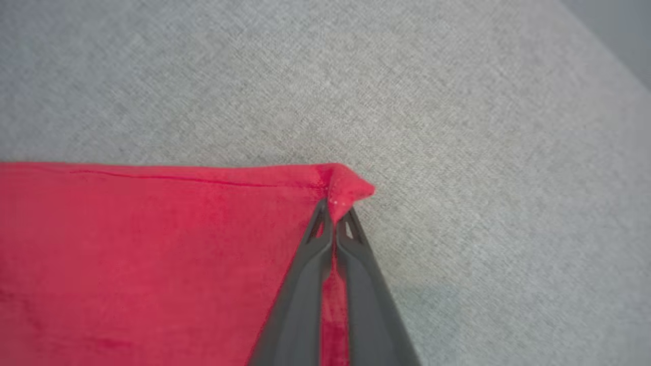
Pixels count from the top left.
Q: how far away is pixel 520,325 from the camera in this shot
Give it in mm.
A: Around 134 mm
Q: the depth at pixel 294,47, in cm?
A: Around 12.9 cm
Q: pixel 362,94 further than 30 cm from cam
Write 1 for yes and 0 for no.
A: 0
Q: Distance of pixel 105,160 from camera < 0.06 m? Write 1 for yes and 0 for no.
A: 0
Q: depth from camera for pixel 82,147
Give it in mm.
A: Around 120 mm
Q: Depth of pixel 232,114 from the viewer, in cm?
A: Around 12.5 cm
